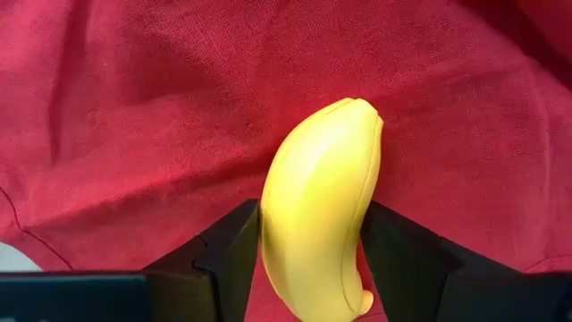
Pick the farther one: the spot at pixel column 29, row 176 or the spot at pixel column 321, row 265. The spot at pixel column 29, row 176, I'd say.
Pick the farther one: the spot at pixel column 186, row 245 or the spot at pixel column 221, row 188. The spot at pixel column 221, row 188, I'd say.
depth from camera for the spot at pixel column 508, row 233 The depth is 4.6 inches.
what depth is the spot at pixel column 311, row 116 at About 4.0 inches from the camera.
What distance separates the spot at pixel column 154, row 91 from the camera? The camera is 4.0 inches from the spot at pixel column 154, row 91.
